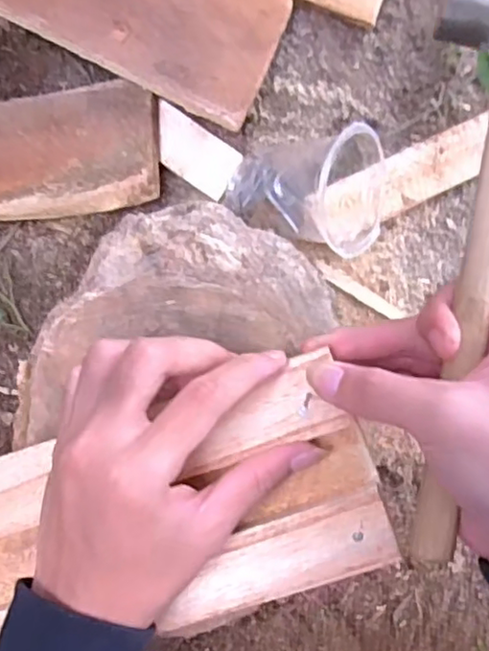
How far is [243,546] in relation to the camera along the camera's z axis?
0.297 metres

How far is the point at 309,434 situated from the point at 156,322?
0.303 feet

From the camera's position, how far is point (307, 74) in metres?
0.485

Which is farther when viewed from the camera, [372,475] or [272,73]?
[272,73]

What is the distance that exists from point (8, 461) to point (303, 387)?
0.498 ft

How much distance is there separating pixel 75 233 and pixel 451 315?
1.004ft

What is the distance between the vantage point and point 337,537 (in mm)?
293

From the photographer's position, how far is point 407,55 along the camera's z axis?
499 mm

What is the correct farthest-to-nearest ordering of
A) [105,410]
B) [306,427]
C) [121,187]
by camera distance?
[121,187], [306,427], [105,410]

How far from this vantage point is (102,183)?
47.1cm

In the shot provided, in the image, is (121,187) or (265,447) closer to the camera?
(265,447)

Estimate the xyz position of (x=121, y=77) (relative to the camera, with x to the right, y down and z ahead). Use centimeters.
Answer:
(-8.2, -16.0, 45.5)

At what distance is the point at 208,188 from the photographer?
1.544 feet

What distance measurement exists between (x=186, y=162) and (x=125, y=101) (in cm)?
5.6

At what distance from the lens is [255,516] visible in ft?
1.004

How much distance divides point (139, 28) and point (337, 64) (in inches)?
5.46

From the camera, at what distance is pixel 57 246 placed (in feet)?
1.617

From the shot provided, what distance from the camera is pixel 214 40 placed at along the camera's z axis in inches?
18.18

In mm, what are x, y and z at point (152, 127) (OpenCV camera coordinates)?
(-63, -130, 463)

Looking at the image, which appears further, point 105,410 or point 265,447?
point 265,447

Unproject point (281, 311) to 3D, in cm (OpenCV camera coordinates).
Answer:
(1.8, -0.5, 31.6)

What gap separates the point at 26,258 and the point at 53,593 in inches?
11.82

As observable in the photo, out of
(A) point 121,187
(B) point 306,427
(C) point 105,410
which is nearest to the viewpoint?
(C) point 105,410
